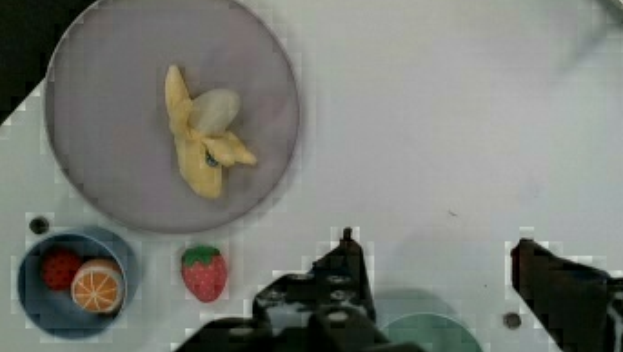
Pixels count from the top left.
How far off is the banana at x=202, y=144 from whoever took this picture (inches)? 20.0 in.
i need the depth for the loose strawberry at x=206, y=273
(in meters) 0.516 m.
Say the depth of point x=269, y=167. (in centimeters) 53.1 cm.
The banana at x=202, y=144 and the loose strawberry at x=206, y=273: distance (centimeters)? 11.7 cm.
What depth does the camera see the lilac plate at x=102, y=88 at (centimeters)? 53.9 cm.
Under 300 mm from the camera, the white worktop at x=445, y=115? No.
